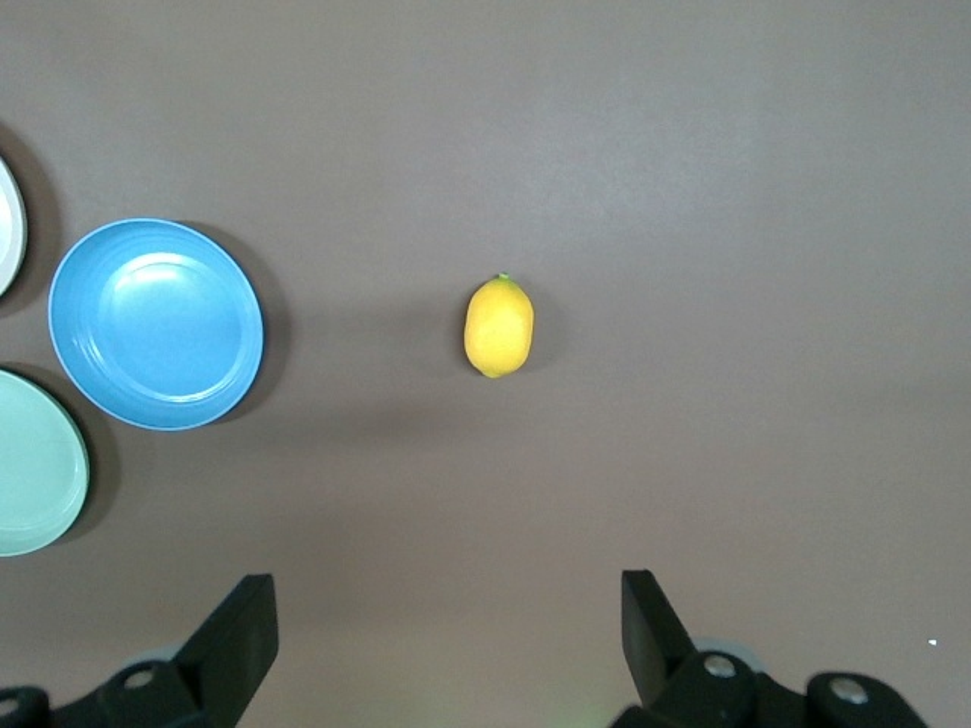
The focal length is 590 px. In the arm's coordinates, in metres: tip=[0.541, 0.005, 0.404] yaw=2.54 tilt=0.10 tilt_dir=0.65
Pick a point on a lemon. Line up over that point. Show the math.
Lemon: pixel (501, 307)
Going straight down, the gripper lands at: (485, 350)
Gap right in the picture: about 0.014 m
Gap up in the picture: about 0.038 m
Picture right, in the arm's axes = (cos(yaw), sin(yaw)) = (cos(2.54), sin(2.54)) = (-0.824, 0.566)
Picture up, in the arm's axes = (-sin(yaw), cos(yaw)) = (-0.566, -0.824)
Move = gap right * picture right + gap up * picture up = 0.014 * (-0.824, 0.566) + 0.038 * (-0.566, -0.824) = (-0.033, -0.023) m
Goal = tip + move = (0.541, 0.005) + (-0.033, -0.023) = (0.508, -0.018) m
Distance to move = sqrt((-0.033)^2 + (-0.023)^2) = 0.040 m
Lined up already (within 0.02 m)? 0.040 >= 0.02, so no
